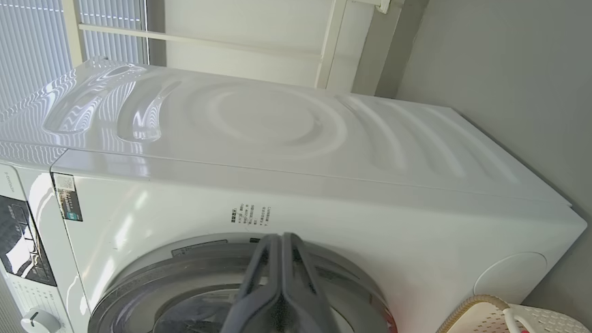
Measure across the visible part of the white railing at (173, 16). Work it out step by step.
Physical size: about 91.8 cm
Edge pixels: (65, 16), (342, 16)
Apparent size = 342 - 65 = 277 px
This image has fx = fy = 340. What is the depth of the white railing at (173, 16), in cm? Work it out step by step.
Depth = focal length * physical size / apparent size = 340 * 91.8 / 277 = 112.7 cm
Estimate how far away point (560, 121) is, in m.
0.534
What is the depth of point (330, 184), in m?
0.447
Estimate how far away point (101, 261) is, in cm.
48.0
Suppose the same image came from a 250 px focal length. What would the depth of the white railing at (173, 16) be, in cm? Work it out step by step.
Depth = focal length * physical size / apparent size = 250 * 91.8 / 277 = 82.9 cm
